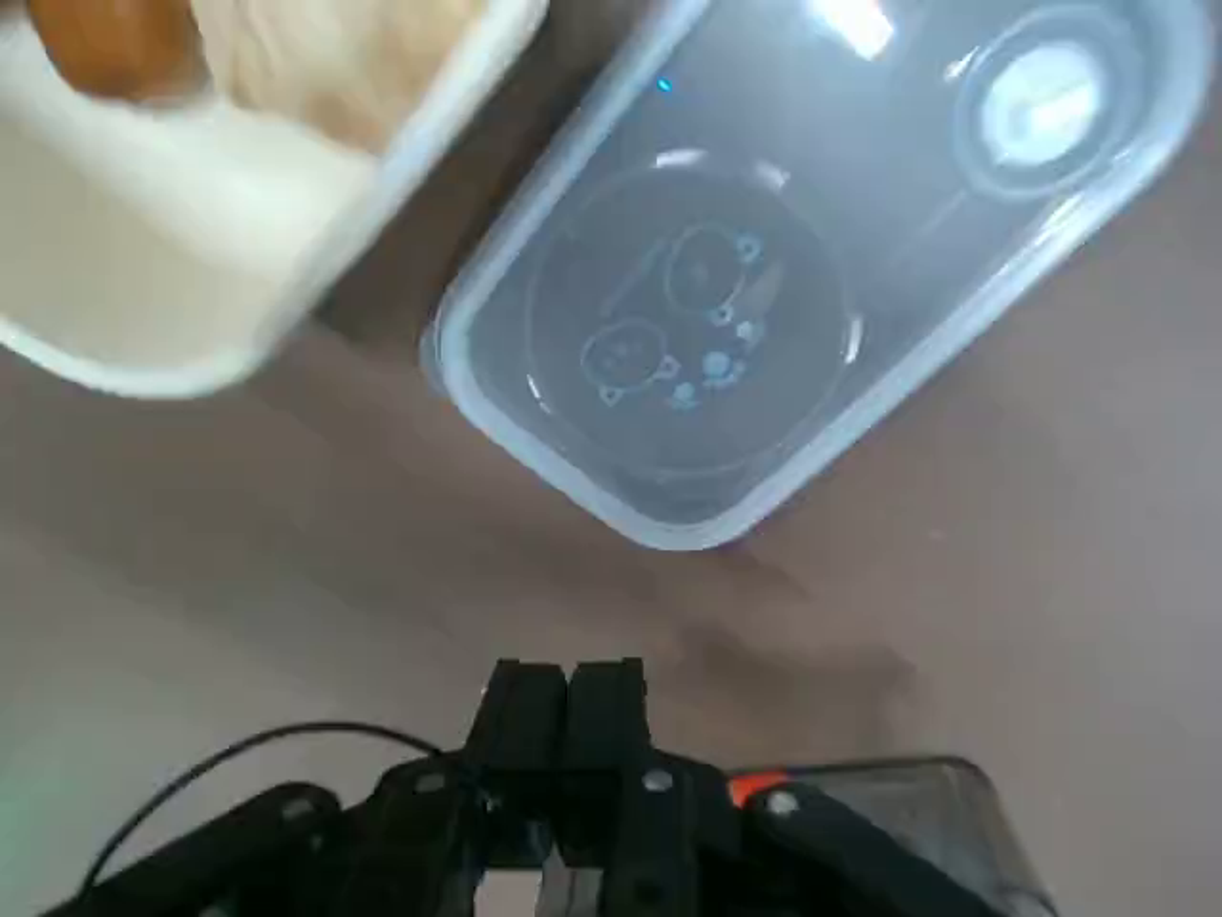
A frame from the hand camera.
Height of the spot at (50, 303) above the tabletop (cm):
8.8
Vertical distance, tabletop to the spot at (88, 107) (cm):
4.1
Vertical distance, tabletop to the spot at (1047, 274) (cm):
0.0
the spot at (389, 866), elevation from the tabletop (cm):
15.1
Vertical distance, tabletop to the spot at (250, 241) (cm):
4.3
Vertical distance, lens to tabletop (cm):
20.0
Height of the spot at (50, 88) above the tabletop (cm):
4.3
